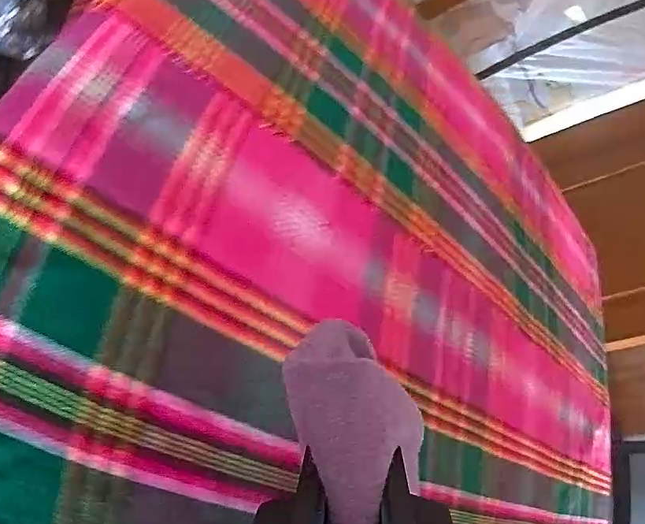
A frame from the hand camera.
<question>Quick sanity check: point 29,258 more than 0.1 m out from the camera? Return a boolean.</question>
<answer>true</answer>
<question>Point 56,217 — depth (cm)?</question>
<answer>It's 17.9 cm away.</answer>
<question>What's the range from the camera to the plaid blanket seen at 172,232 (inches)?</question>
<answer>It's roughly 8.5 in from the lens.</answer>
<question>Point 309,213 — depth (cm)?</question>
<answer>28.1 cm, roughly.</answer>
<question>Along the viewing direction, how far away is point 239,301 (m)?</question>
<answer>About 0.232 m.</answer>
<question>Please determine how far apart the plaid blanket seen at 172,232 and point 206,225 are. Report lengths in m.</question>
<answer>About 0.019 m, straight-line.</answer>
